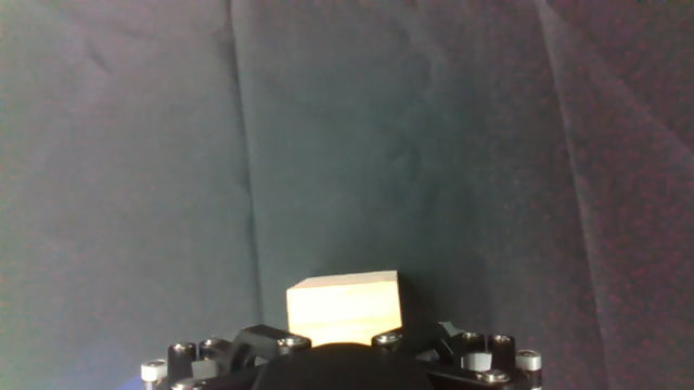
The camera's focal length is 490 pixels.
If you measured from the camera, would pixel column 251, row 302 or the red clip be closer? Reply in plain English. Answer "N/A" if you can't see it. N/A
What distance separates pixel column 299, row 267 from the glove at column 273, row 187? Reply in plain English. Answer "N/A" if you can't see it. N/A
